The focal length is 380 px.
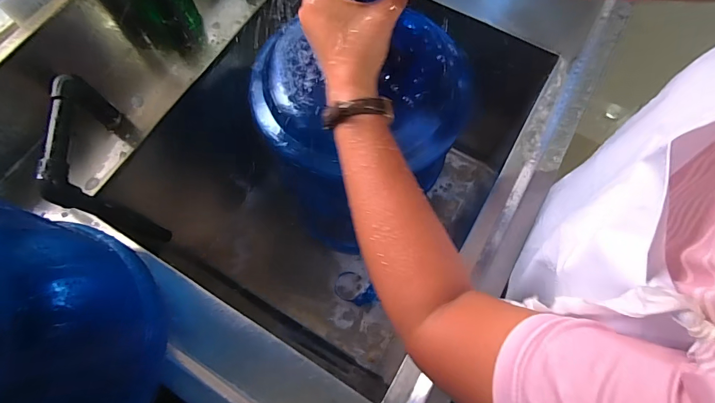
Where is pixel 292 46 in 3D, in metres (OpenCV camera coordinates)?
(-0.071, -0.169, 0.411)

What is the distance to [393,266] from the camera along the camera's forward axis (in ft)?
0.963

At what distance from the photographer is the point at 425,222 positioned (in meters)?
0.311

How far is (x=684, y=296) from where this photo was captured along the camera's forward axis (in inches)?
6.33

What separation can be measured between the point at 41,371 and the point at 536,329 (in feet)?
1.591

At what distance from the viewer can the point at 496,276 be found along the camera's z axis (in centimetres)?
42.0

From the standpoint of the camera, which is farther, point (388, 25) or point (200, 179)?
point (200, 179)

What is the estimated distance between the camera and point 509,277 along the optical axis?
0.417m

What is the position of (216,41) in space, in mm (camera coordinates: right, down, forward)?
(-207, -234, 550)

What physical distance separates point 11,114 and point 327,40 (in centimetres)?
41.2

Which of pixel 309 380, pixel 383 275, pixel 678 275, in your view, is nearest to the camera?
pixel 678 275

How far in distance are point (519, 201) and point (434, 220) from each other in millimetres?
195

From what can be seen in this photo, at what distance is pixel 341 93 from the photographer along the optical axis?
320mm

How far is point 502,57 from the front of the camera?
584mm

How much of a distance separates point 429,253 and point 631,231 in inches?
5.39

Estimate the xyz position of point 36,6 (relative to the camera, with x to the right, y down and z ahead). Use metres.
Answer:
(-0.385, -0.233, 0.451)

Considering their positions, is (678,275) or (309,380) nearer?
(678,275)

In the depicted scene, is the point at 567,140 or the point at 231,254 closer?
the point at 567,140

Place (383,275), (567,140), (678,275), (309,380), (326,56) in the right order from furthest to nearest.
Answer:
1. (567,140)
2. (309,380)
3. (326,56)
4. (383,275)
5. (678,275)

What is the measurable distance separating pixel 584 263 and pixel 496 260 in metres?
0.210

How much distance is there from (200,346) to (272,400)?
10.5 cm

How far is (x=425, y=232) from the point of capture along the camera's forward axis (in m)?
0.307

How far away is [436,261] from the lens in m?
0.299
